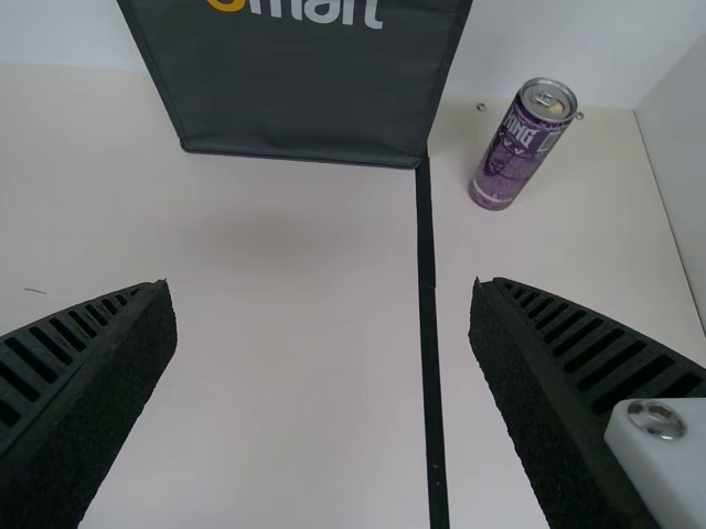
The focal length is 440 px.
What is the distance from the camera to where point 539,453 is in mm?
76

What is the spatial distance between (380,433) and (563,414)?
14.32 inches

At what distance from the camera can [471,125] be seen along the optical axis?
0.58 metres

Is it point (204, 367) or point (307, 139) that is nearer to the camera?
point (204, 367)

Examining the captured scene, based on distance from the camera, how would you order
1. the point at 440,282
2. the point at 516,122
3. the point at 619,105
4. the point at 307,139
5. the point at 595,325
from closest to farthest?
the point at 595,325 < the point at 516,122 < the point at 440,282 < the point at 307,139 < the point at 619,105

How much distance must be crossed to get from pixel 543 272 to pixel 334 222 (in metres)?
0.24

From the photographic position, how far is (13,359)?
78 mm

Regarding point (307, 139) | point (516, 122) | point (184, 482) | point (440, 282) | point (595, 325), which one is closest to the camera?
point (595, 325)

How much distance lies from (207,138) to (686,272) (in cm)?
58.9

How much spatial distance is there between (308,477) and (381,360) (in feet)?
0.42

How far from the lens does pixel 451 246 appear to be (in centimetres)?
49.8

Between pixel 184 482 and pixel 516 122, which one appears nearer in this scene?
pixel 184 482

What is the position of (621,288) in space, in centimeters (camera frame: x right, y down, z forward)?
(30.6, 2.8, 49.0)

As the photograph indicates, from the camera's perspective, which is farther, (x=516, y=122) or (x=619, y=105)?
(x=619, y=105)

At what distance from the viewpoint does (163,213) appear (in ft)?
1.61

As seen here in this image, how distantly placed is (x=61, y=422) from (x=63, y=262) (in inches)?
18.49

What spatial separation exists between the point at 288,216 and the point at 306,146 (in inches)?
3.60

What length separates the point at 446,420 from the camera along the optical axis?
0.41m

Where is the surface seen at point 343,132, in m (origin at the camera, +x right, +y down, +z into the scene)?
(-0.012, -0.151, 0.498)

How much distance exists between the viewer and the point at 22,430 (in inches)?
2.57

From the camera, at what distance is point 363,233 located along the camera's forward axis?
49.7 cm

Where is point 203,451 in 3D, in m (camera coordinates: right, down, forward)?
(-0.136, 0.170, 0.390)

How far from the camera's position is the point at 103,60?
0.57 meters
